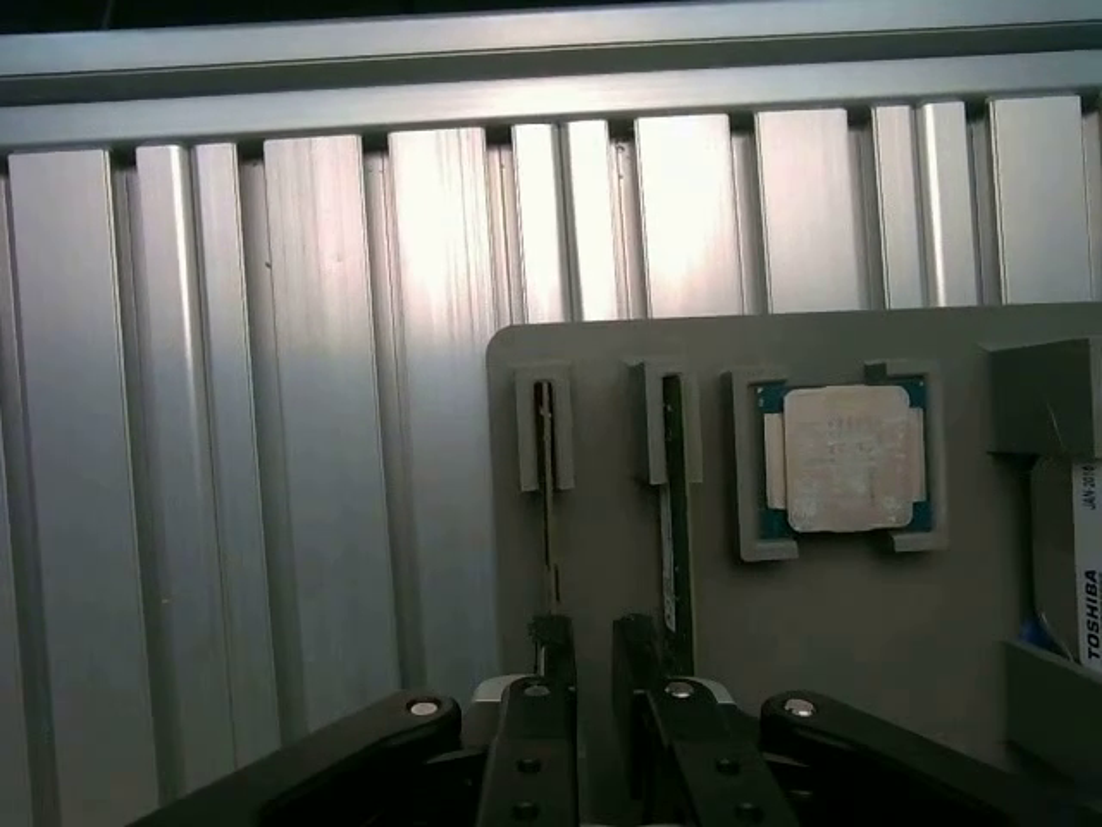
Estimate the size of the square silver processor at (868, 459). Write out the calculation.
True span ≈ 4.8 cm
Edges: (767, 459), (923, 459)
Apparent span = 923 − 767 = 156 px
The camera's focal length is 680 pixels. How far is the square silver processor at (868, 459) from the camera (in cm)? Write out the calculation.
Distance = focal length × true span ÷ apparent span = 680 × 4.8 ÷ 156 = 20.9 cm
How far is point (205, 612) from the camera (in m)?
0.215
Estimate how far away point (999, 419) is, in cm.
21.3
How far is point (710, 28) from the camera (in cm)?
22.0
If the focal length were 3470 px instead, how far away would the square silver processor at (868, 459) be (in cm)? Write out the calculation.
Distance = focal length × true span ÷ apparent span = 3470 × 4.8 ÷ 156 = 106.8 cm
